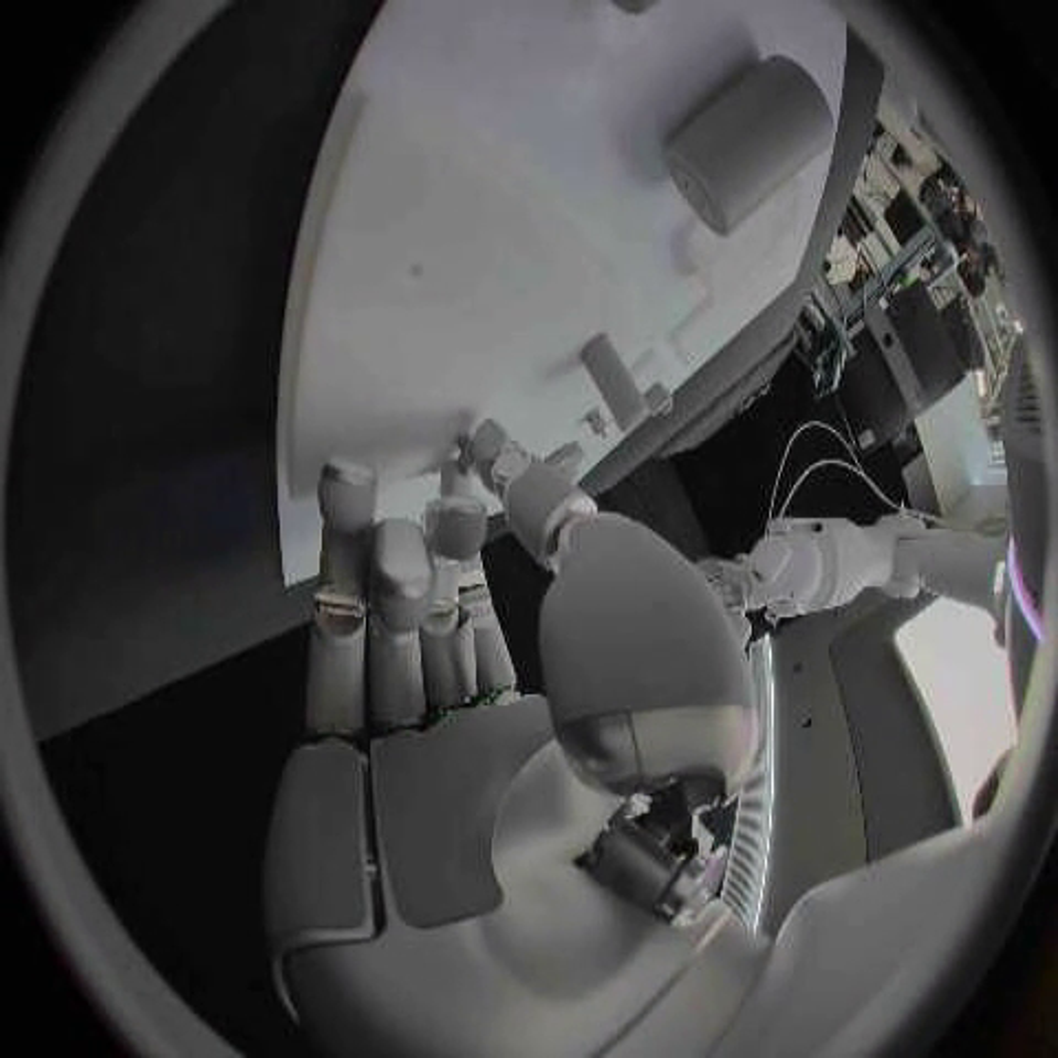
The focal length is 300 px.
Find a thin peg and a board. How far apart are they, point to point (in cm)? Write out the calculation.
Thin peg: at (607, 366), depth ~ 12.4 cm
Board: at (486, 221), depth ~ 6.0 cm
Gap across the image ~ 4.9 cm
Depth gap = 12.4 - 6.0 = 6.4 cm
Straight-line distance = sqrt(gap across the image**2 + depth gap**2) = sqrt(4.9**2 + 6.4**2) = 8.1 cm
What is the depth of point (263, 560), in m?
0.143
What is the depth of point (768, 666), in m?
2.573
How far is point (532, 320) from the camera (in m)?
0.101
